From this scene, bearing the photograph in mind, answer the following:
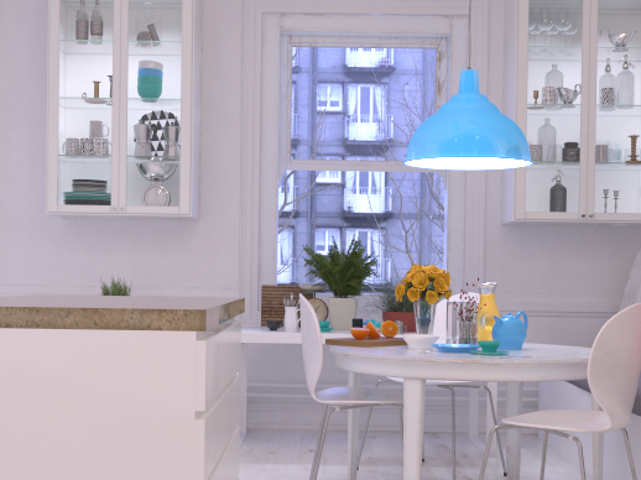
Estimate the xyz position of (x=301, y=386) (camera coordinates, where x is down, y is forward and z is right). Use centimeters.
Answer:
(87, 645, -11)

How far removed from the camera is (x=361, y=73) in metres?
6.73

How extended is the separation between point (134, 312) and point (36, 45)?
469cm

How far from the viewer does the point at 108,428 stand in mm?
2264

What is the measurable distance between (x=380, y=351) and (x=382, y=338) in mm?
487

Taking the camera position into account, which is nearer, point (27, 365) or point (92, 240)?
point (27, 365)

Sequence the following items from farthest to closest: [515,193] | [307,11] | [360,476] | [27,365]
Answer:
[307,11], [515,193], [360,476], [27,365]

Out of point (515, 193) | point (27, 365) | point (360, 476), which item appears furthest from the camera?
point (515, 193)

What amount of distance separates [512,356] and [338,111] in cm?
304

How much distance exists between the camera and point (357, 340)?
443 cm

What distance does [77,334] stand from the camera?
2270 mm

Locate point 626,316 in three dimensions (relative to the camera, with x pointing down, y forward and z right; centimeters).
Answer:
(24, 347, 97)

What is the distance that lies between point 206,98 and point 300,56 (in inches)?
25.2

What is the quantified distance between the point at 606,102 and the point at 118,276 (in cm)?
300

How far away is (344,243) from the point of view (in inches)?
389

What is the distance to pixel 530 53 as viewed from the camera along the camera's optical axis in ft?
20.3

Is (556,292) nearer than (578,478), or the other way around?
(578,478)

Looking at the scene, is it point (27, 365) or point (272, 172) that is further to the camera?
point (272, 172)

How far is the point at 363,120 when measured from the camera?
672cm

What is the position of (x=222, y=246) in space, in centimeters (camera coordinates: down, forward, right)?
(4, 655, -59)

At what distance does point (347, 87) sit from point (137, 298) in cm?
384

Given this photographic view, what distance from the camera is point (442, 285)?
15.0ft

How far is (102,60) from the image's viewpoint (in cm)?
618
